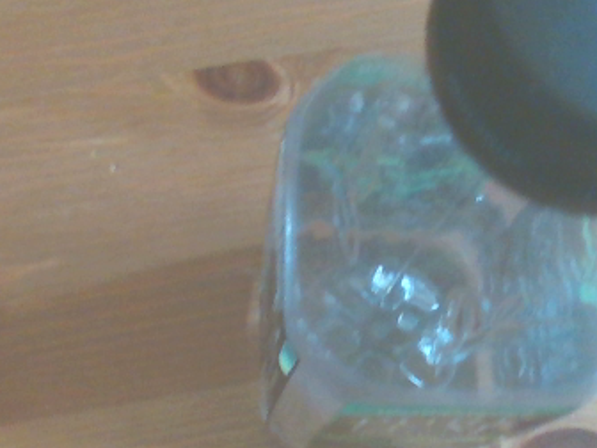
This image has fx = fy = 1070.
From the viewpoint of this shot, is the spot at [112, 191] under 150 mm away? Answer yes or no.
No

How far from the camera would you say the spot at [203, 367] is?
That's 29.5 cm.

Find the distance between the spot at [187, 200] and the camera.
Maybe 30.9 cm.

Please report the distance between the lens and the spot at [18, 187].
It's 30.7 cm away.

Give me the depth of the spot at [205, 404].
Roughly 29.3 cm from the viewpoint.

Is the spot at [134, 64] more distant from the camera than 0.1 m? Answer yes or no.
Yes

